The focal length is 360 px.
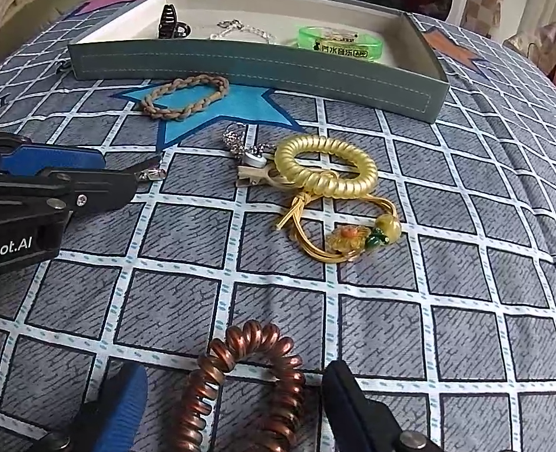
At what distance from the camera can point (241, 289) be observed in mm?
143

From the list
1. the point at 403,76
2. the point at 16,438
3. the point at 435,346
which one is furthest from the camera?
the point at 403,76

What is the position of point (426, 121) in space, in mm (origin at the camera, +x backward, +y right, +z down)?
(-247, 111, -80)

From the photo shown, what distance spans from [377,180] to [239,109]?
0.327 ft

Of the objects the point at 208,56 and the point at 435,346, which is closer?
the point at 435,346

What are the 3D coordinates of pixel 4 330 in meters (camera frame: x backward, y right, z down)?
(-0.116, -0.115, 0.040)

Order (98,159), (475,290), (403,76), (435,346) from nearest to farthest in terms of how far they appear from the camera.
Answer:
(435,346), (475,290), (98,159), (403,76)

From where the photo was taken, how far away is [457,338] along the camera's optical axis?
138 mm

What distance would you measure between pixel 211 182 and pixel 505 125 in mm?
264

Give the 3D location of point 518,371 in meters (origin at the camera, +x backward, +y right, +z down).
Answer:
(-0.129, 0.112, 0.060)

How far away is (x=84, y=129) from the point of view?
0.209m

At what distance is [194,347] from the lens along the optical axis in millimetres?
125

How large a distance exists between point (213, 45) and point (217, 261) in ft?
0.533

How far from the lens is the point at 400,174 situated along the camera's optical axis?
0.667 feet

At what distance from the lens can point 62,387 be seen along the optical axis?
107mm

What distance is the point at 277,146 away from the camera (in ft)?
0.673

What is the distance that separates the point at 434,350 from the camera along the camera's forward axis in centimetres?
13.3

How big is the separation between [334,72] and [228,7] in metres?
0.242

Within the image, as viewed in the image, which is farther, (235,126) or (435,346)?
(235,126)

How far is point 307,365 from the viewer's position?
12.5 cm

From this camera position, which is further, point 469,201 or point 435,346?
point 469,201

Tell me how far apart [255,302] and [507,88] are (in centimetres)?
40.7

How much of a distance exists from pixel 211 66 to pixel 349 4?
0.234 meters
